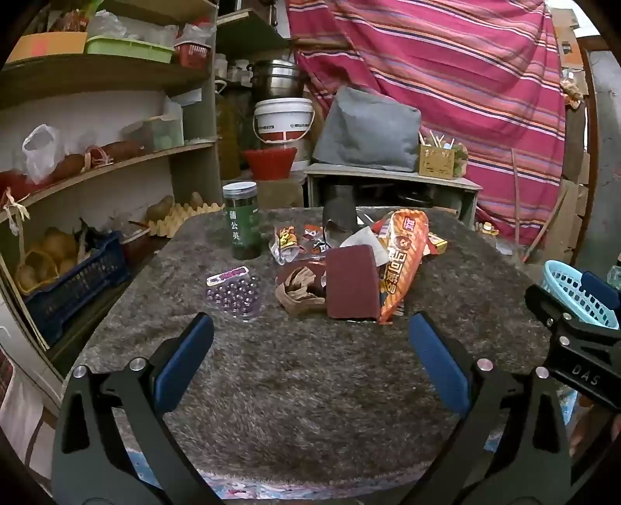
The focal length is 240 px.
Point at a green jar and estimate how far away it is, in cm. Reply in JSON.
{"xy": [243, 222], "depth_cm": 38.2}
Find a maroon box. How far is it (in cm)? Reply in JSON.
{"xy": [351, 284], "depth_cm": 27.1}
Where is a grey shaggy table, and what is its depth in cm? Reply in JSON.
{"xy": [311, 381], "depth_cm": 19.7}
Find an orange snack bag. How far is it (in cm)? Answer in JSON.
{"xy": [402, 260], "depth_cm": 26.4}
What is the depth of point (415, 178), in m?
0.852
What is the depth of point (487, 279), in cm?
31.8
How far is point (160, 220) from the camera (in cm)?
76.5
